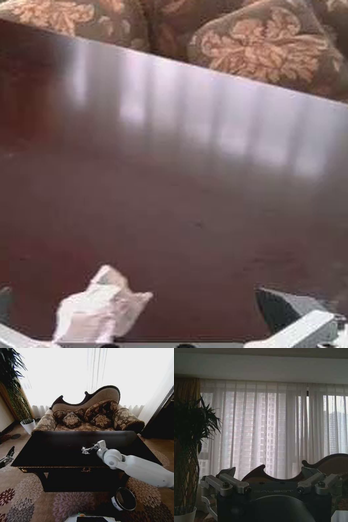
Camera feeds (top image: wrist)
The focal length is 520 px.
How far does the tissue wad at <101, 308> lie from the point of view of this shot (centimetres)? 22.0
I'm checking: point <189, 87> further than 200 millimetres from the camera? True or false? true
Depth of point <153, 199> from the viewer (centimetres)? 31.4
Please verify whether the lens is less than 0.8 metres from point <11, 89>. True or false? true
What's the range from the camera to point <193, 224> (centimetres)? 29.9
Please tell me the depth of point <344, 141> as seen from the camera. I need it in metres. 0.391
